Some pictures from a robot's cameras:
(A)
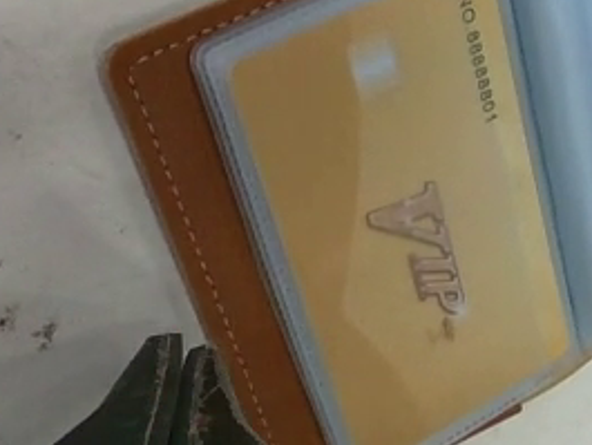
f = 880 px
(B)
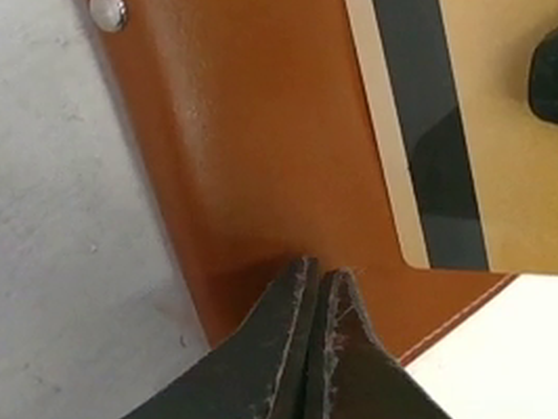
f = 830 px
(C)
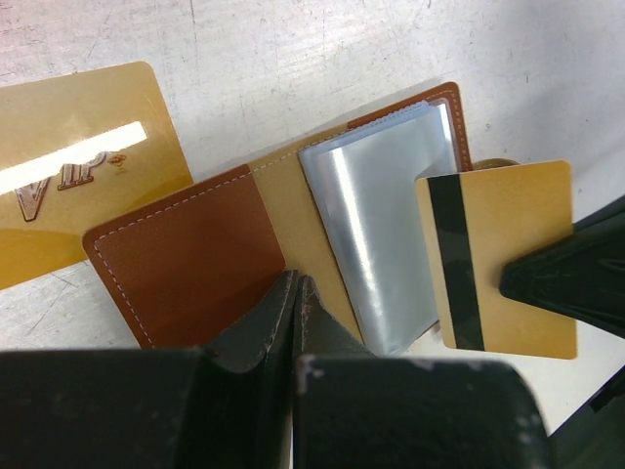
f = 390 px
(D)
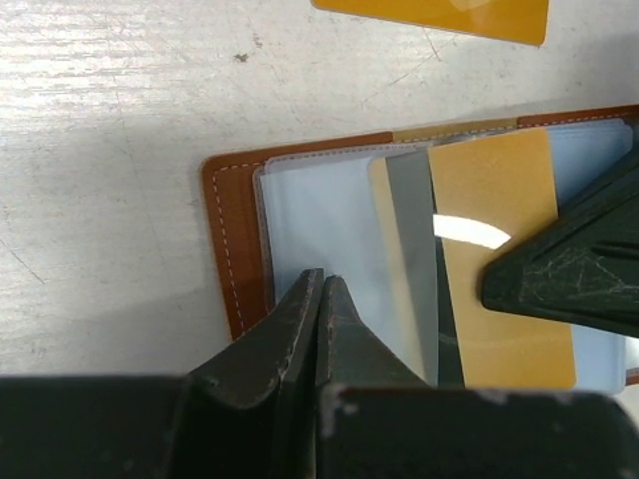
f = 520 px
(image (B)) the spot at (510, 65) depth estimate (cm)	13.3
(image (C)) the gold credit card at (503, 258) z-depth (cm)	14.9
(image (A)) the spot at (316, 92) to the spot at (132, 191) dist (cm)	3.5
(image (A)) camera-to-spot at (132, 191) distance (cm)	15.0
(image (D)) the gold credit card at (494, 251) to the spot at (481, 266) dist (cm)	0.6
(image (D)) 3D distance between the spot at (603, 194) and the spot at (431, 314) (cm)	6.1
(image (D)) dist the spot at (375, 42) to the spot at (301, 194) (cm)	5.0
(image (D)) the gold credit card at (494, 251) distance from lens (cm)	15.9
